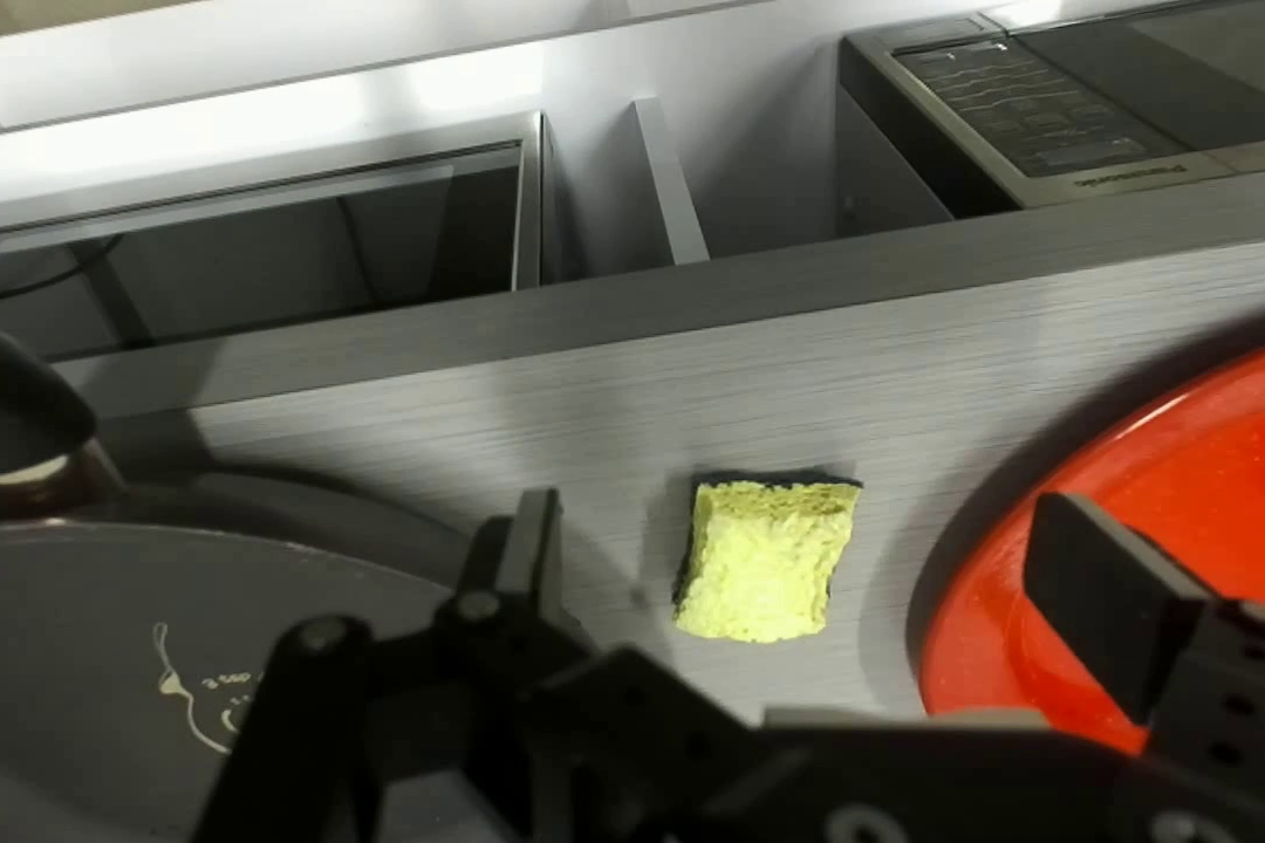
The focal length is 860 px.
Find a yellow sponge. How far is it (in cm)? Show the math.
Position in the image: (767, 567)
Opposite edges: (689, 544), (834, 571)
Apparent size = √((834 − 689)² + (571 − 544)²) = 147 px
Real size ≈ 5.0 cm
Distance from the camera = focal length × real size ÷ apparent size = 860 × 5.0 ÷ 147 = 29.3 cm
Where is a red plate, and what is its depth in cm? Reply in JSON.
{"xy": [1259, 492], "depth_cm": 29.2}
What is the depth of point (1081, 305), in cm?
24.4
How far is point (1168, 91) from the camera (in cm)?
42.9
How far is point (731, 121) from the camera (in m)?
0.637
